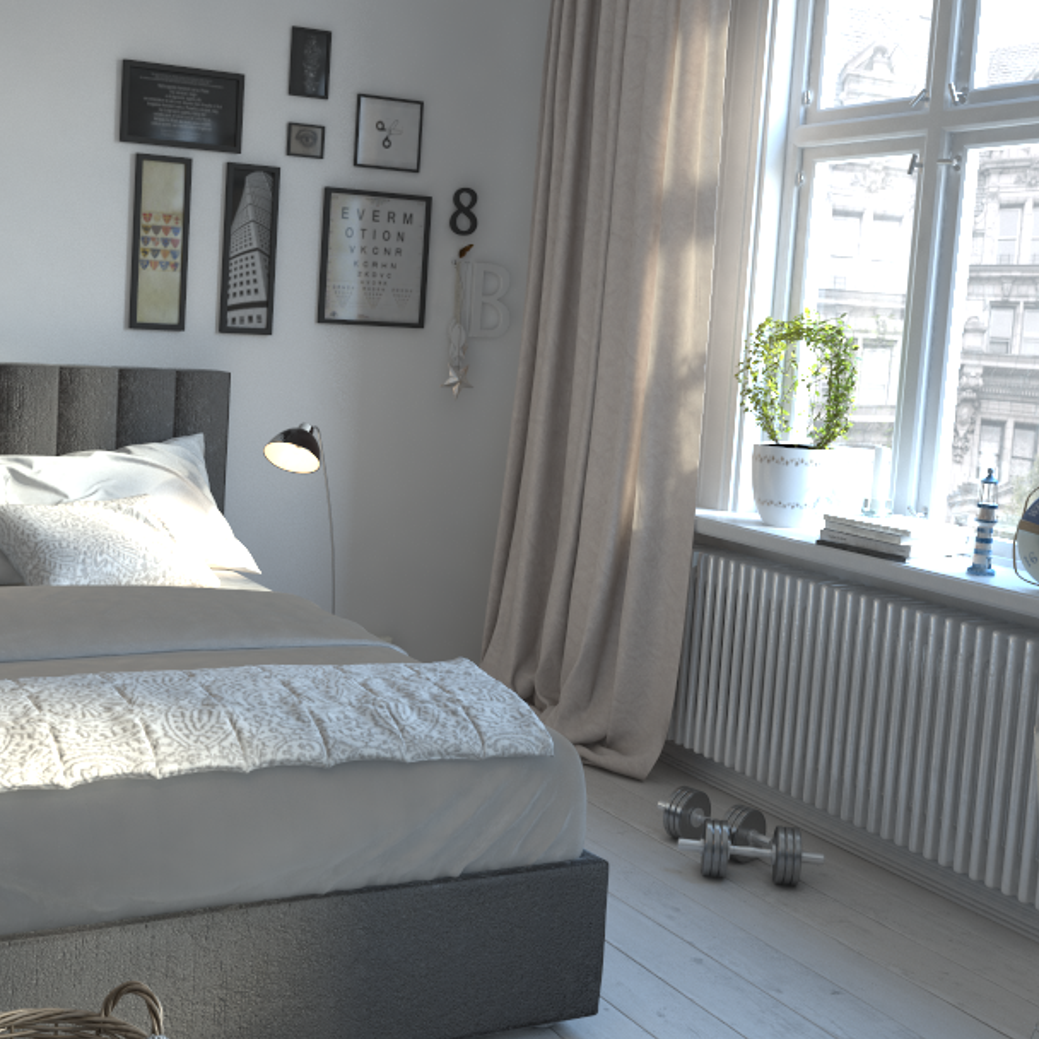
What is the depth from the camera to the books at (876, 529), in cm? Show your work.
Opposite edges: (824, 521), (974, 534)
Real size parallel to the image plane ≈ 35.5 cm
Size in pixels = √((974 − 824)² + (534 − 521)²) = 151 px
Focal length ≈ 1520 px
Distance = focal length × real size / size in pixels = 1520 × 35.5 / 151 = 357.4 cm
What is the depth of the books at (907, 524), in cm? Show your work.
Opposite edges: (825, 525), (974, 531)
Real size parallel to the image plane ≈ 35.1 cm
Size in pixels = √((974 − 825)² + (531 − 525)²) = 149 px
Distance = focal length × real size / size in pixels = 1520 × 35.1 / 149 = 358.1 cm
